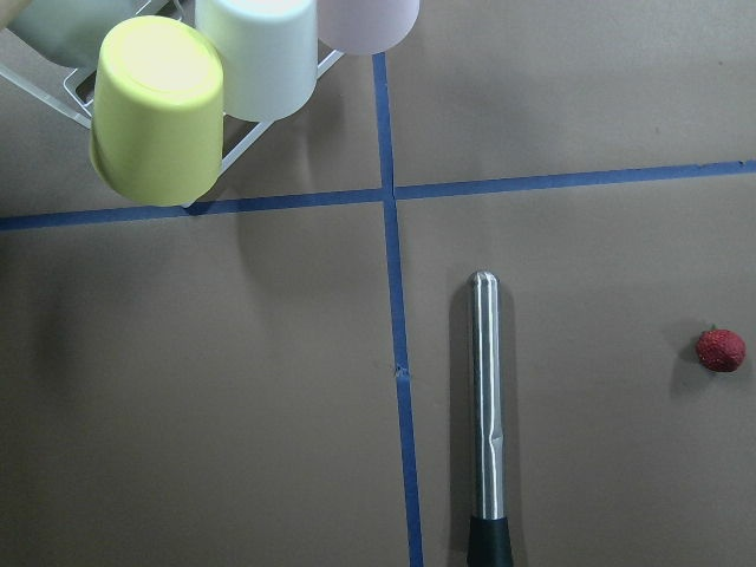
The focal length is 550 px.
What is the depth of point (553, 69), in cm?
41.5
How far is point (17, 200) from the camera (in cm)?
41.7
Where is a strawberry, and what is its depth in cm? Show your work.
Position in the image: (721, 349)
Opposite edges: (720, 330), (720, 371)
Size in the image = 371 - 330 = 41 px
Physical size ≈ 2.9 cm
Depth = focal length × physical size / size in the image = 550 × 2.9 / 41 = 38.9 cm
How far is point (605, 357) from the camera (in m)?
0.404
